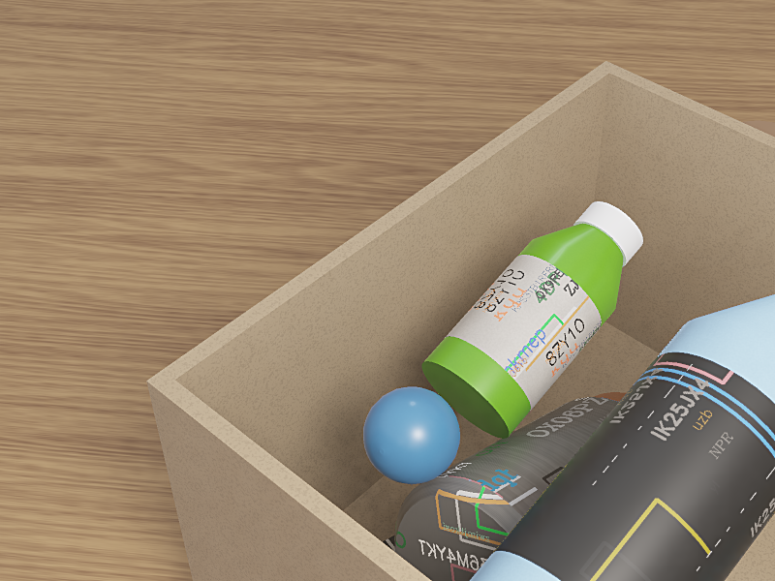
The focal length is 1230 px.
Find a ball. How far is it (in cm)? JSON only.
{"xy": [411, 435], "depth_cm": 48.7}
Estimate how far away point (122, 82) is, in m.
0.931
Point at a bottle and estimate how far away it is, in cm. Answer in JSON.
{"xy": [534, 321], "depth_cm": 52.6}
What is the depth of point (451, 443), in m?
0.495
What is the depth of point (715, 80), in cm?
91.6
